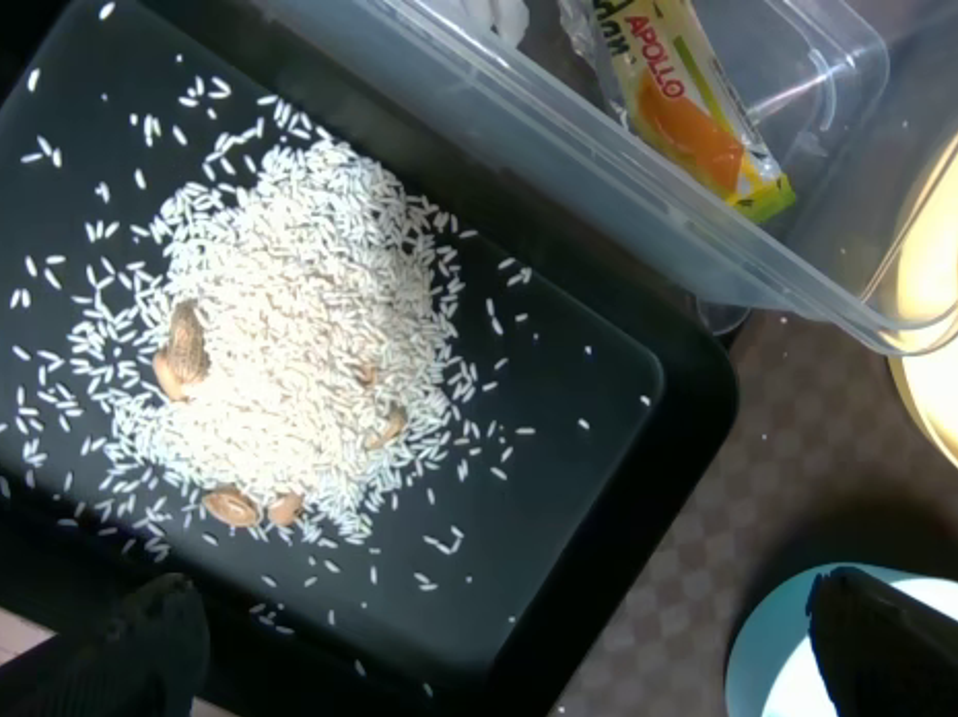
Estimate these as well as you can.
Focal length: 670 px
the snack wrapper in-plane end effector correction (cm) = right by 6, then up by 5
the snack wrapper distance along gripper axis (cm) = 19
